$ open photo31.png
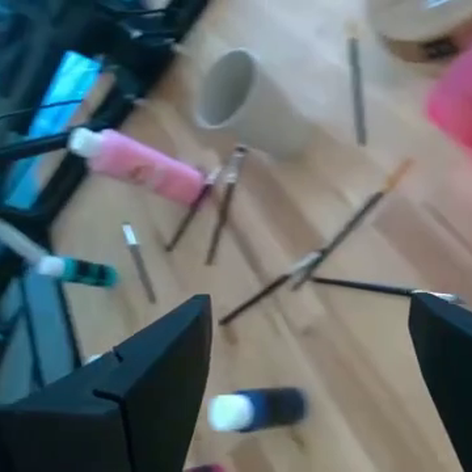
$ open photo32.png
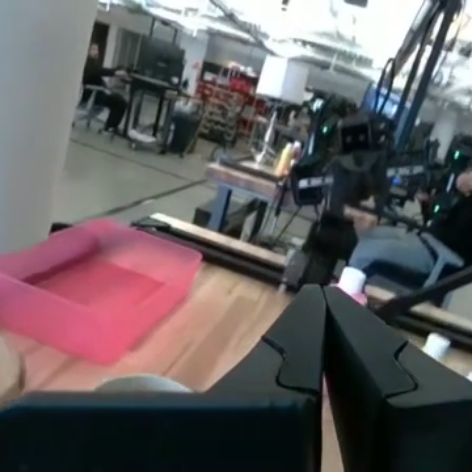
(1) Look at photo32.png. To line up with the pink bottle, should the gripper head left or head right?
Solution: right
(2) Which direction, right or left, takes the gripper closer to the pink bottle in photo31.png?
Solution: left
